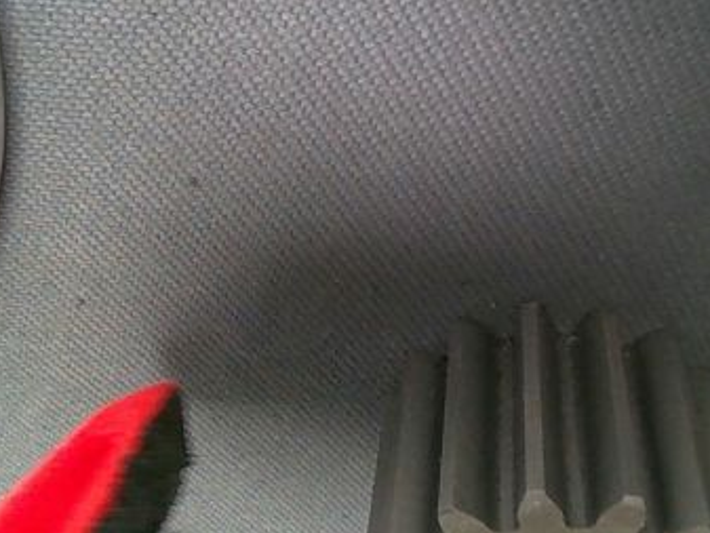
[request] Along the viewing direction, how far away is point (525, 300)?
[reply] about 8.8 cm
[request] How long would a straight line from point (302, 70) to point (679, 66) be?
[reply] about 3.3 cm
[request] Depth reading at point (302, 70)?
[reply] about 7.3 cm
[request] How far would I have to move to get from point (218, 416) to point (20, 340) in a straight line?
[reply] about 2.6 cm
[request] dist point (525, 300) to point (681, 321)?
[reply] about 1.8 cm
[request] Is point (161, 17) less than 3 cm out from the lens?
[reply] no
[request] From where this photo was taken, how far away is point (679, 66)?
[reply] about 6.8 cm
